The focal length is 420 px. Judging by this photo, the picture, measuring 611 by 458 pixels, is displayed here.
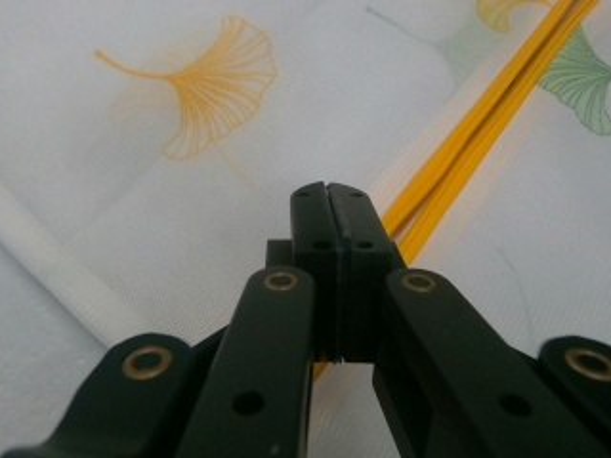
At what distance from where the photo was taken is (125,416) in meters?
0.051

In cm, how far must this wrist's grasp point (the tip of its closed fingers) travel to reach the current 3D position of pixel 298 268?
3.1

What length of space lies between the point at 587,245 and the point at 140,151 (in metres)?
0.148

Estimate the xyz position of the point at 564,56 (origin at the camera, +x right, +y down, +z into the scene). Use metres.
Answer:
(0.101, -0.068, 0.163)

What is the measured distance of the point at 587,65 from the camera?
0.162 m

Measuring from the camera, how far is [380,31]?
15.7cm

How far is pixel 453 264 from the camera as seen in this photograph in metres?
0.130

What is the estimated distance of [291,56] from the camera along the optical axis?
0.147 metres

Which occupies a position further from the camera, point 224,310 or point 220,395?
point 224,310

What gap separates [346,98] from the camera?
0.473 feet

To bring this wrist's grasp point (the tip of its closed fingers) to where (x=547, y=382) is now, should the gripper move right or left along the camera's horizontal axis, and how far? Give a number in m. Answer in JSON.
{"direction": "right", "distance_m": 0.027}

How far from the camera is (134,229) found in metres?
0.120

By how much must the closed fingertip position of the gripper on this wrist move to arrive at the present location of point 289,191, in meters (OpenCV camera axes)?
(-0.013, -0.014, 0.018)

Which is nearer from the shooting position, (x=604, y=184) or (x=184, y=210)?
(x=184, y=210)

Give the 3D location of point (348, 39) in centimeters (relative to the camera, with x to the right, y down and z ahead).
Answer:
(1.6, -7.0, 15.3)

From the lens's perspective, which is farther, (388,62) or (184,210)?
(388,62)

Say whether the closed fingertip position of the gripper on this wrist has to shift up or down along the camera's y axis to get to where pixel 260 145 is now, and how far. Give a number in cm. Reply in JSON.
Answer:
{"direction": "up", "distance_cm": 2.9}

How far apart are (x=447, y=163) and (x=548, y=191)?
0.037 m

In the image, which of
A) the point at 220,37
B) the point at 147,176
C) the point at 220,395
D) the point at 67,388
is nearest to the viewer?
the point at 220,395

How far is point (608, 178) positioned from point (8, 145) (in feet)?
0.654

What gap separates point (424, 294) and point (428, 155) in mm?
80

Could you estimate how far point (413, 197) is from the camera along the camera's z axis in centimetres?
13.5

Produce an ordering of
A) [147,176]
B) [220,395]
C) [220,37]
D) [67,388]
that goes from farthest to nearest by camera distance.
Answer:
[220,37], [147,176], [67,388], [220,395]

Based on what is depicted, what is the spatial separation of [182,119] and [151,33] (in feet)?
0.122

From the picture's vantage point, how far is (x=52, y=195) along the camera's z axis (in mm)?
120

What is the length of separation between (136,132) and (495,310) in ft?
0.409

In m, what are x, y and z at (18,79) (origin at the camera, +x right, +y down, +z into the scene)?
(-0.094, -0.049, 0.132)
